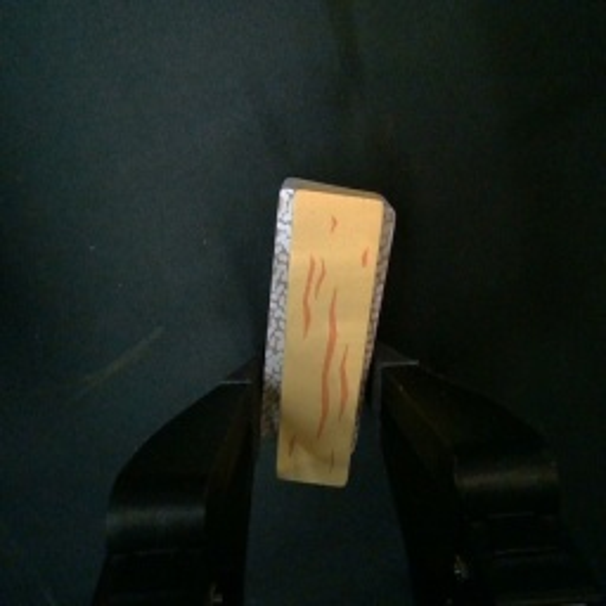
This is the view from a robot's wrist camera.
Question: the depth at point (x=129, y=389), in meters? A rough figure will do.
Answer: 0.16 m

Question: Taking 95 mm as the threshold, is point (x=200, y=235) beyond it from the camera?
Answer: yep

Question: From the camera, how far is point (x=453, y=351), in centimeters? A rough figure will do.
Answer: 14 cm

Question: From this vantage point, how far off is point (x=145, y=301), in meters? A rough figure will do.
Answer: 0.15 m

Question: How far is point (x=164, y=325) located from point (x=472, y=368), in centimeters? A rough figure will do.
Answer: 12 cm

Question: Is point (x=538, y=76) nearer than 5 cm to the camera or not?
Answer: nope

